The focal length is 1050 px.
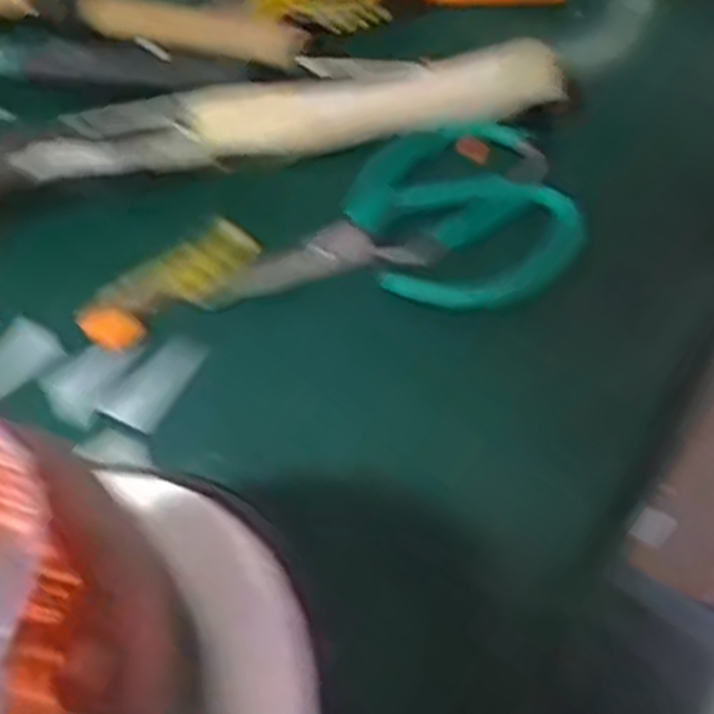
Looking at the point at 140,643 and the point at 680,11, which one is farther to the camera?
the point at 680,11

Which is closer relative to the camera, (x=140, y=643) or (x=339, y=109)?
(x=140, y=643)

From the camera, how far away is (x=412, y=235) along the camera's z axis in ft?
1.692

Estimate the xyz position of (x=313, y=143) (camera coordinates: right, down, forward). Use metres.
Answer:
(-0.023, -0.112, 0.542)

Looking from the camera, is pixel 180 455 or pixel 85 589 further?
pixel 180 455

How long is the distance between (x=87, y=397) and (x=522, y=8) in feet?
1.095

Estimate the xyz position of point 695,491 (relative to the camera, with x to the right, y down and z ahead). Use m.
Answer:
(0.395, 0.156, 1.225)

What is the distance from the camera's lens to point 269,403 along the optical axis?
1.584 feet

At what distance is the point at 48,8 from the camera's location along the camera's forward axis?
629mm

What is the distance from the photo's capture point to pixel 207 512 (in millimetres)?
440

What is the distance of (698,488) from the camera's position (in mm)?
1226

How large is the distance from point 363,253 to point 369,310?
0.117 feet

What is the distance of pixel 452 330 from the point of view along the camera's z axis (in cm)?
48.3

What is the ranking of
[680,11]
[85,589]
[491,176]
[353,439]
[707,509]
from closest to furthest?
[85,589], [353,439], [491,176], [680,11], [707,509]

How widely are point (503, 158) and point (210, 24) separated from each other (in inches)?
7.80

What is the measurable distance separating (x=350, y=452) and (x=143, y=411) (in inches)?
3.92

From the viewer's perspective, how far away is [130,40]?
1.995 ft

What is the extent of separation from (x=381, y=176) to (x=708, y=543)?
2.742 feet

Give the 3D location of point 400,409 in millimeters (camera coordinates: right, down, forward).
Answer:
(20, 24, 475)

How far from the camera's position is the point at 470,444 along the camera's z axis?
1.558 ft

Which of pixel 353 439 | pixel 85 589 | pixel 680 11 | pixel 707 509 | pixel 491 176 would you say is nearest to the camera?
pixel 85 589

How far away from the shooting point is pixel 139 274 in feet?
1.682

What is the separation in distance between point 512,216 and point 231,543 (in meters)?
0.209
